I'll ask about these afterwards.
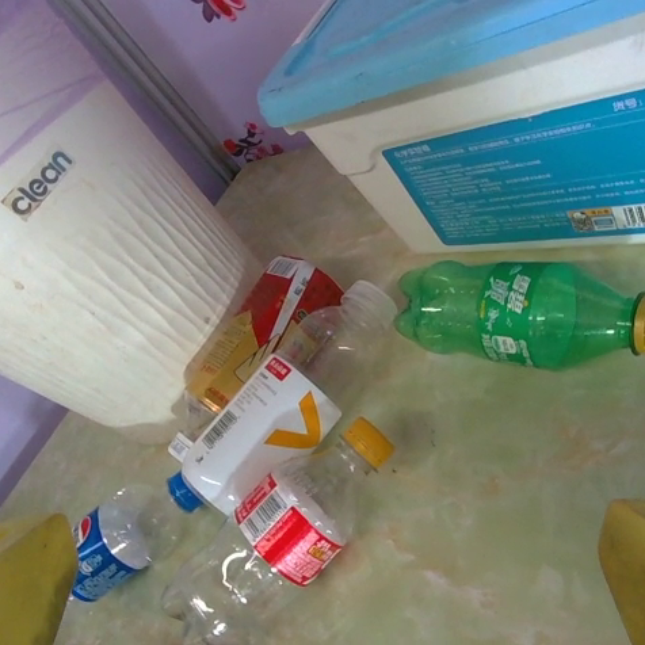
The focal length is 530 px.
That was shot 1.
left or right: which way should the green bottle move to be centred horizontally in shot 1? left
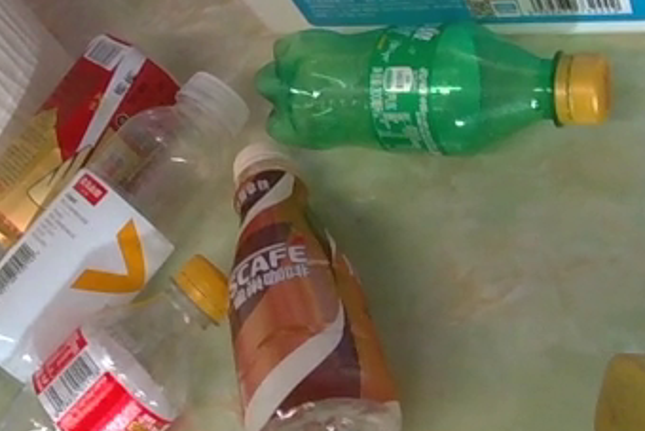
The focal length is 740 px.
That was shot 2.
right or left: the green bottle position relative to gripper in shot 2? right
